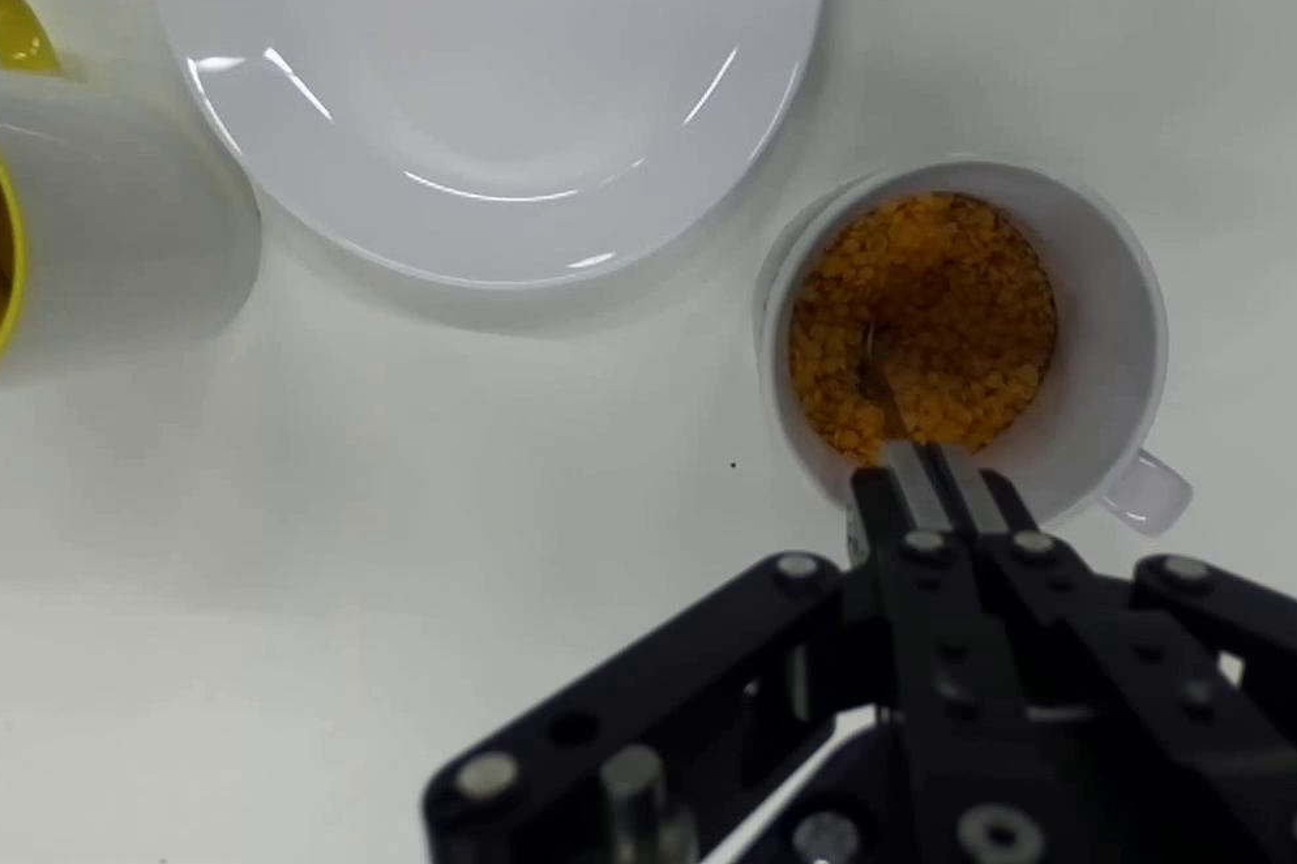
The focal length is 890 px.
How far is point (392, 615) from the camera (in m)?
0.306
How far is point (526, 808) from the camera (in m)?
0.080
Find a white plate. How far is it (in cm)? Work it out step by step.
Position in the image: (493, 92)
Endpoints: (201, 106), (786, 106)
Apparent size = 786 - 201 = 585 px
Physical size ≈ 17.0 cm
Depth = focal length · physical size / apparent size = 890 · 17.0 / 585 = 25.9 cm
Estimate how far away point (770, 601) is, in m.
0.113
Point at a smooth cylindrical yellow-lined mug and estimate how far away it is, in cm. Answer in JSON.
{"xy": [93, 222], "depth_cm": 20.8}
